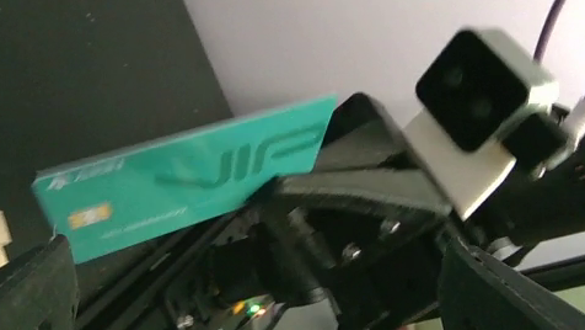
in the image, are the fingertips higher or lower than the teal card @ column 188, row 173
lower

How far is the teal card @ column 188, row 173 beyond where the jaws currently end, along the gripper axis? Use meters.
0.041 meters

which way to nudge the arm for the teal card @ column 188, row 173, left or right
left

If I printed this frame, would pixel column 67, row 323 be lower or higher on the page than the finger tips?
lower

